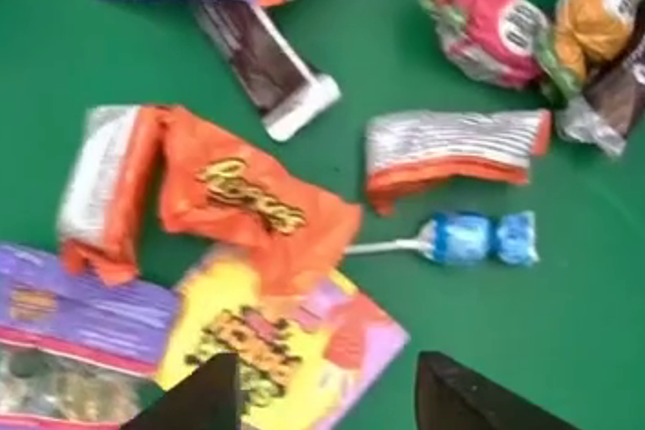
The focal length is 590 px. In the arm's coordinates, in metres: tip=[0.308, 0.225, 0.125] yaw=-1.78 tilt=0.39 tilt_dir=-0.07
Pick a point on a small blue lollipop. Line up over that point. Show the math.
Small blue lollipop: at (459, 240)
Going straight down, the gripper lands at: (317, 335)
Error right in the image ≈ 0.051 m
Error up in the image ≈ 0.035 m
Image right, in the arm's axes = (cos(yaw), sin(yaw)) = (cos(-1.78), sin(-1.78)) = (-0.208, -0.978)
Image up, in the arm's axes = (-sin(yaw), cos(yaw)) = (0.978, -0.208)
Move = error right × image right + error up × image up = 0.051 × (-0.208, -0.978) + 0.035 × (0.978, -0.208) = (0.024, -0.057) m
Target = tip + move = (0.308, 0.225) + (0.024, -0.057) = (0.332, 0.168) m
Length of the move = √(0.024² + (-0.057)²) = 0.062 m
Lined up already (within 0.02 m)? 0.062 ≥ 0.02, so no
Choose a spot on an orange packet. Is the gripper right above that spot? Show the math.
Orange packet: at (232, 200)
Going straight down, the gripper lands at: (317, 335)
Error right in the image ≈ -0.031 m
Error up in the image ≈ 0.050 m
Image right, in the arm's axes = (cos(yaw), sin(yaw)) = (cos(-1.78), sin(-1.78)) = (-0.208, -0.978)
Image up, in the arm's axes = (-sin(yaw), cos(yaw)) = (0.978, -0.208)
Move = error right × image right + error up × image up = -0.031 × (-0.208, -0.978) + 0.050 × (0.978, -0.208) = (0.055, 0.020) m
Target = tip + move = (0.308, 0.225) + (0.055, 0.020) = (0.363, 0.245) m
Length of the move = √(0.055² + 0.020²) = 0.059 m
Lined up (within 0.02 m)? 0.059 ≥ 0.02, so no
